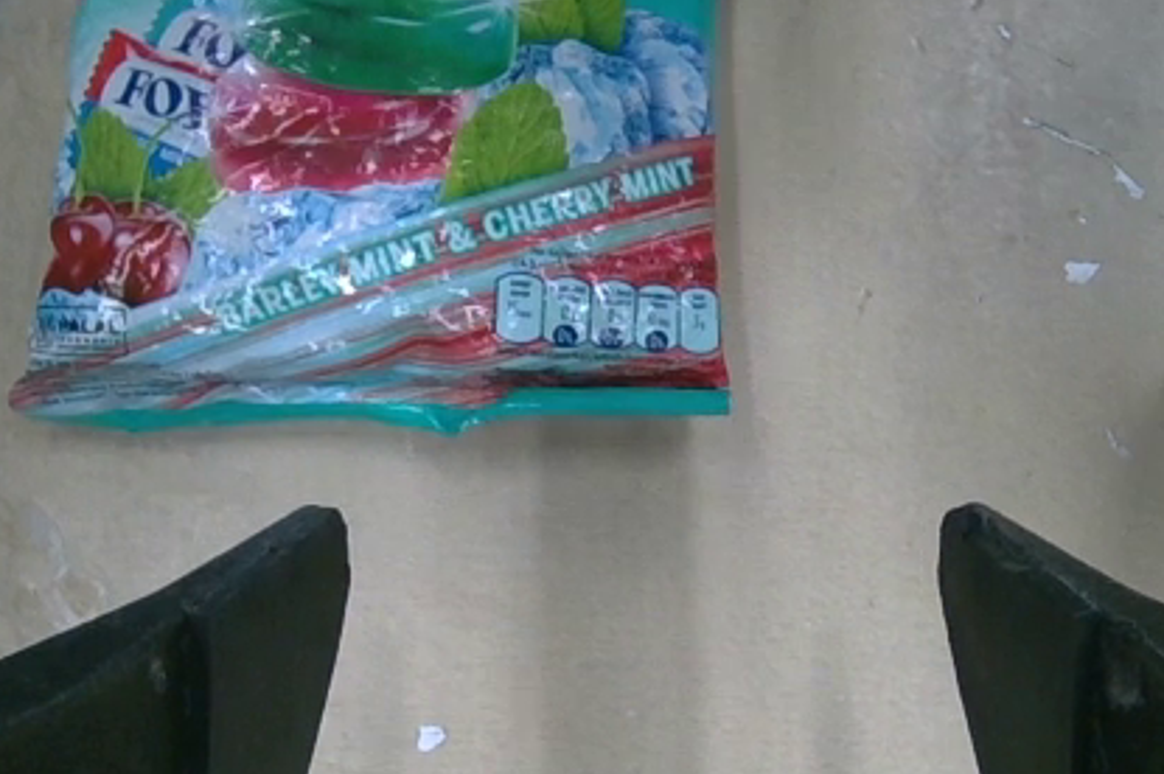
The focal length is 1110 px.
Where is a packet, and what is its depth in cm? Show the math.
Location: (391, 152)
Edges: (70, 68), (714, 138)
Apparent span = √((714 - 70)² + (138 - 68)²) = 648 px
Physical span ≈ 11.9 cm
Depth = focal length × physical span / apparent span = 1110 × 11.9 / 648 = 20.4 cm
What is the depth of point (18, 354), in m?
0.22
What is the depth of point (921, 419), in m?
0.23
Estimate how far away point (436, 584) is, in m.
0.22
